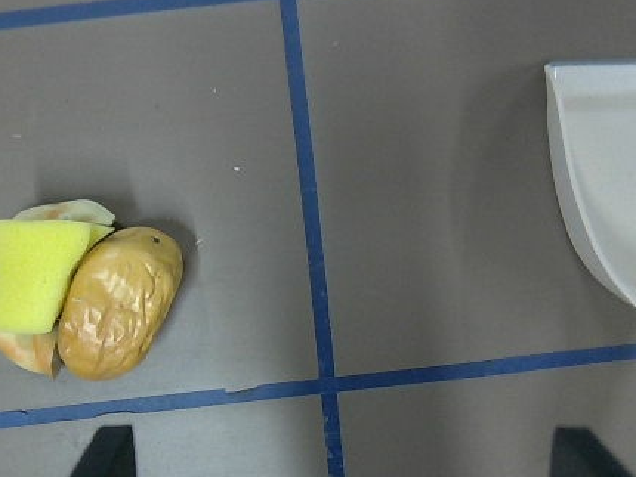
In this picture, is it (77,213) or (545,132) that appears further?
(545,132)

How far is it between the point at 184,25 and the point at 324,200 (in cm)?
13.3

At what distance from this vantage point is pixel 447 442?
1.384 feet

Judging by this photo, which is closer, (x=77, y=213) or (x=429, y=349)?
(x=77, y=213)

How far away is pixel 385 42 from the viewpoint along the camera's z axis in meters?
0.413

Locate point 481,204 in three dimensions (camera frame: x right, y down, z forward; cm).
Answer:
(9.9, -2.0, 42.0)

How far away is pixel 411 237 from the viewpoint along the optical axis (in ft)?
1.371

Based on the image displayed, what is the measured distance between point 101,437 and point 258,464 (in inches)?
12.09

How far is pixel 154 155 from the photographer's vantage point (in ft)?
1.341

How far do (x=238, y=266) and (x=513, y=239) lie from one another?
168 millimetres

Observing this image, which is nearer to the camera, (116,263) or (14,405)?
(116,263)

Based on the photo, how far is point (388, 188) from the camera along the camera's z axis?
416 millimetres

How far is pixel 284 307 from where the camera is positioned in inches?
16.33

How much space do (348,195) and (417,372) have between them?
0.117 m

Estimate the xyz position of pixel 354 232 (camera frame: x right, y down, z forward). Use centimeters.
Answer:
(2.2, -0.3, 41.6)

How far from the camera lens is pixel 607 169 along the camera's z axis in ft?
1.372

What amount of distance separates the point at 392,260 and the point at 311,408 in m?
0.104

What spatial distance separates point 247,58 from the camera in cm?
41.0

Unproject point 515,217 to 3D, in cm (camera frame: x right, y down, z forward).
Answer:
(12.0, -1.2, 42.2)

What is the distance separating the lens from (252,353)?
0.414 metres

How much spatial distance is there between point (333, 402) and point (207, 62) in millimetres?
219
